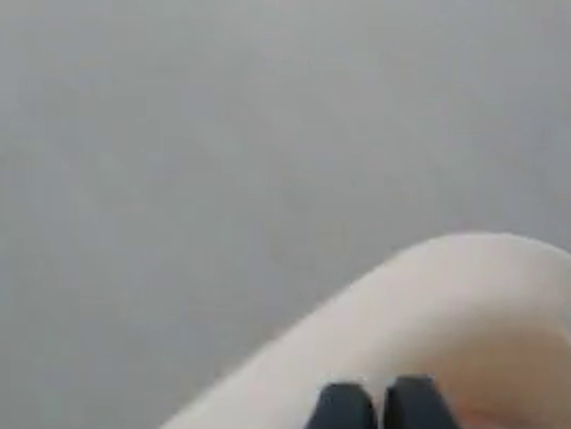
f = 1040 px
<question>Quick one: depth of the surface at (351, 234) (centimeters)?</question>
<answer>58.1cm</answer>
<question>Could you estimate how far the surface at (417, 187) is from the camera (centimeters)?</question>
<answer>59.6cm</answer>
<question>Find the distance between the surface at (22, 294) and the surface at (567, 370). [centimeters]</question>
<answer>30.9cm</answer>
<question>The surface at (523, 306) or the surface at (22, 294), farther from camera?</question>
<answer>The surface at (22, 294)</answer>
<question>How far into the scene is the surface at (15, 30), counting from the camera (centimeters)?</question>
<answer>73.5cm</answer>
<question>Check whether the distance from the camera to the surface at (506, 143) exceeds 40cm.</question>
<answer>Yes</answer>
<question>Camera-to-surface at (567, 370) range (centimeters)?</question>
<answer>42.4cm</answer>
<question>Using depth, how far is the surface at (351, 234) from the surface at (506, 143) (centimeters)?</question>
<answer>11.0cm</answer>
